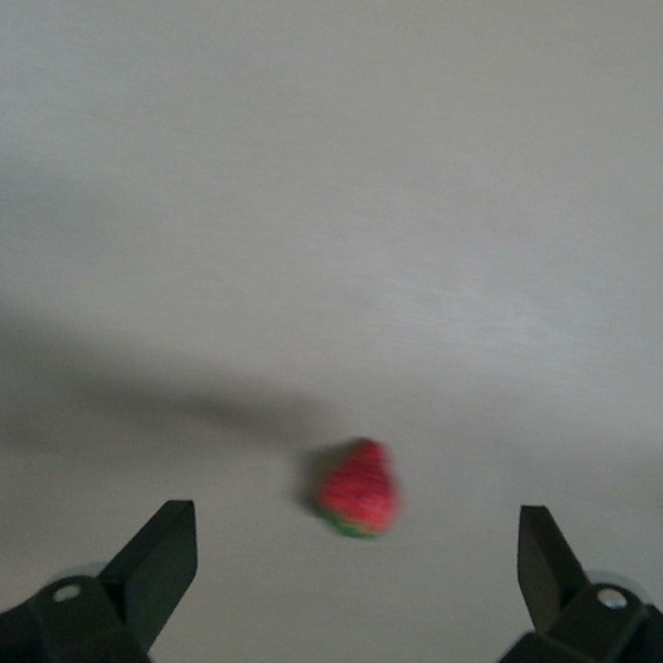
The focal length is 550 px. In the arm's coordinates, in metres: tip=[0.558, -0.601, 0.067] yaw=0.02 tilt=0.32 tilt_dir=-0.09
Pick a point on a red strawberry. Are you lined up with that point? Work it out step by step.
Red strawberry: pixel (357, 499)
Where the gripper would land: (316, 458)
Offset right in the image ~ 0.013 m
Offset up in the image ~ -0.012 m
Image right, in the arm's axes = (cos(yaw), sin(yaw)) = (cos(0.02), sin(0.02)) = (1.000, 0.020)
Image up, in the arm's axes = (-sin(yaw), cos(yaw)) = (-0.020, 1.000)
Move = offset right * image right + offset up * image up = 0.013 * (1.000, 0.020) + (-0.012) * (-0.020, 1.000) = (0.013, -0.012) m
Goal = tip + move = (0.558, -0.601) + (0.013, -0.012) = (0.571, -0.613) m
Length of the move = sqrt(0.013**2 + (-0.012)**2) = 0.018 m
Lined up (within 0.02 m)? 0.018 < 0.02, so yes
